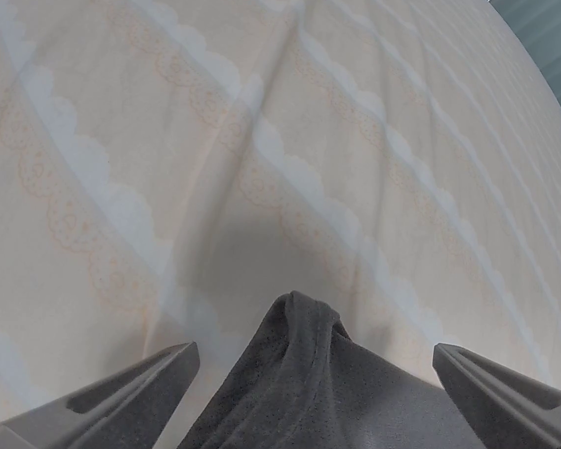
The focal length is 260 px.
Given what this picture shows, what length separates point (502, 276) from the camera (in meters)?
0.165

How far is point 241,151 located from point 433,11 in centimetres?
37.9

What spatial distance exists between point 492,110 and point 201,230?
1.116 feet

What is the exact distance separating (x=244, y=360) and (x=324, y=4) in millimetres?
249

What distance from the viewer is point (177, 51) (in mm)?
116

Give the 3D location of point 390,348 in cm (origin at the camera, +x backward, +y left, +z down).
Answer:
(-11.7, -5.6, 6.5)

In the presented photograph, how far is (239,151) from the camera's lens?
11.4 centimetres

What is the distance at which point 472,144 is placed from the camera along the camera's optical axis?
18.9cm

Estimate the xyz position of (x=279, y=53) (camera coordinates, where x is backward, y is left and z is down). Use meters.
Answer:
(-0.135, 0.003, -0.101)

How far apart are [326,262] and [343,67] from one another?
0.426ft

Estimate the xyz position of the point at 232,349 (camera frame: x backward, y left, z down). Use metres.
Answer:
(-0.095, 0.020, 0.049)

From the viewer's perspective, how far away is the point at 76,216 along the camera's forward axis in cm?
8.6

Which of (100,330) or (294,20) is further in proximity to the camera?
(294,20)

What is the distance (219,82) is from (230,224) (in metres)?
0.073

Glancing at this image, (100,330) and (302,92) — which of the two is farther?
(302,92)

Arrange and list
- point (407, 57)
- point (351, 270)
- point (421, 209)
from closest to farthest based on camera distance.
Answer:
point (351, 270) < point (421, 209) < point (407, 57)

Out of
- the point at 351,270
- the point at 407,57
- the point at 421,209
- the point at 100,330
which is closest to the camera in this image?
the point at 100,330

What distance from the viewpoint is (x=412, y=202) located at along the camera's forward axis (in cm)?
14.5

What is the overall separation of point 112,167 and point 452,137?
0.231 metres

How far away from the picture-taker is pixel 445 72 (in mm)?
207

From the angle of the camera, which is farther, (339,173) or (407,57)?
(407,57)

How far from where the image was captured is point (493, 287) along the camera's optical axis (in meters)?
0.157

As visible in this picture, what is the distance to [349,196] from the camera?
0.129m
